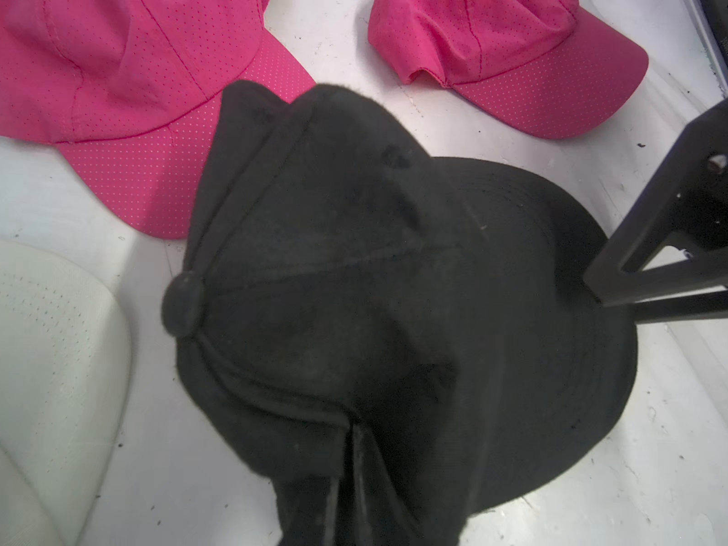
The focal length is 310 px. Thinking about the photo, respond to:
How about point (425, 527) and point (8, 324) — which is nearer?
point (425, 527)

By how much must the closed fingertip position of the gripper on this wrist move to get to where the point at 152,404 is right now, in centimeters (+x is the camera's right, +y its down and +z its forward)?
(-11.4, 1.9, 7.0)

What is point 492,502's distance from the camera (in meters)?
0.153

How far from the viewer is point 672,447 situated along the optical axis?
192 mm

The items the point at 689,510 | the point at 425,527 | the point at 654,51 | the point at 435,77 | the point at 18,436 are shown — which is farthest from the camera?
the point at 654,51

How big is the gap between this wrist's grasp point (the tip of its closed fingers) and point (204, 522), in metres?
0.118

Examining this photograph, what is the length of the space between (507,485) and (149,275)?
0.229m

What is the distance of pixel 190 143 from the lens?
0.641ft

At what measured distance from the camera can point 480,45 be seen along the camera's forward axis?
0.809 feet

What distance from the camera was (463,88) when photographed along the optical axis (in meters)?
0.262

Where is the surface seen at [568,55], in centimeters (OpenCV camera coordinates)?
(16.9, -16.9, 25.8)

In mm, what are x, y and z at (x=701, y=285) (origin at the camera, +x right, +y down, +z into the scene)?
(132, 4, 125)

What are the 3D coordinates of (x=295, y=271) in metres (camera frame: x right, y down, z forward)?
(-0.018, 0.000, 0.080)

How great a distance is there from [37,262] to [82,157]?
2.96 inches

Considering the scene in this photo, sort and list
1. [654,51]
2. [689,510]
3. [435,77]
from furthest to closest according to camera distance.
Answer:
1. [654,51]
2. [435,77]
3. [689,510]

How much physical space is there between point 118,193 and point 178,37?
0.101 metres

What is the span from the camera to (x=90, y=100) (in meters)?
0.194

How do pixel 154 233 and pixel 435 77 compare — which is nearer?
pixel 154 233

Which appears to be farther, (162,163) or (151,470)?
(162,163)

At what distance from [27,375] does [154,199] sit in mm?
110

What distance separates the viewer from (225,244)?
7.9cm

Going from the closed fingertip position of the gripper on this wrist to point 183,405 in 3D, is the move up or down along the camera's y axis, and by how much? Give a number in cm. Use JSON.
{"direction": "down", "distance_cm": 2.0}

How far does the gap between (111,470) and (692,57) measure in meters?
0.576

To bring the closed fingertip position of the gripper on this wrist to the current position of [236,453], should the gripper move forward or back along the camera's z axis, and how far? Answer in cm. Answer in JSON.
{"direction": "back", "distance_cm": 1.8}

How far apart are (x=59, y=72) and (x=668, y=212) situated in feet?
1.182

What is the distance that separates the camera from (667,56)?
31.6 centimetres

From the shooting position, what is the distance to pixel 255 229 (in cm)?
8.1
